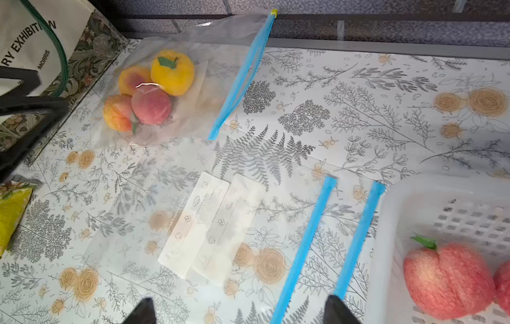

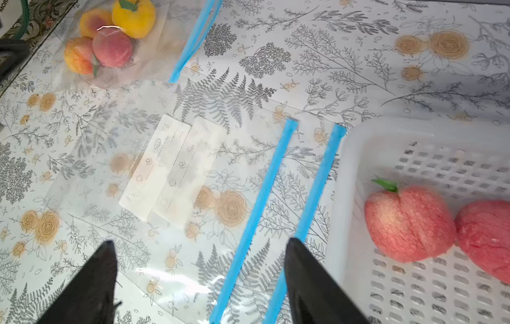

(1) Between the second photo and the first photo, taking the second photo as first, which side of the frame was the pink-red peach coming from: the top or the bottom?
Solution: the top
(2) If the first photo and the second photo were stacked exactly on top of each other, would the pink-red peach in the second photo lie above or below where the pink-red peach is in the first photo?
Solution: above
